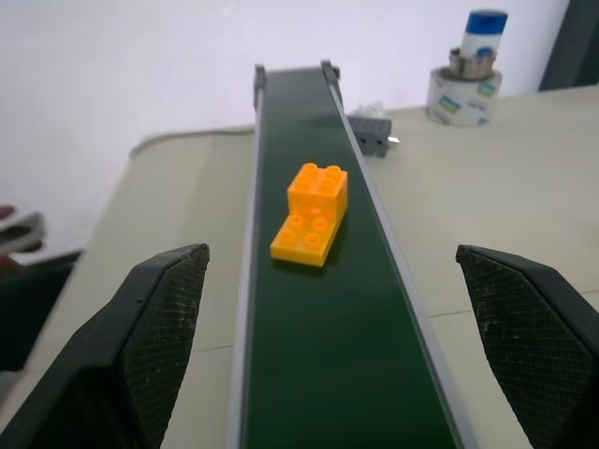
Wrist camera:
block position in the image:
<313, 212>
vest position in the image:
vest not visible
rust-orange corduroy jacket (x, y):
not in the image
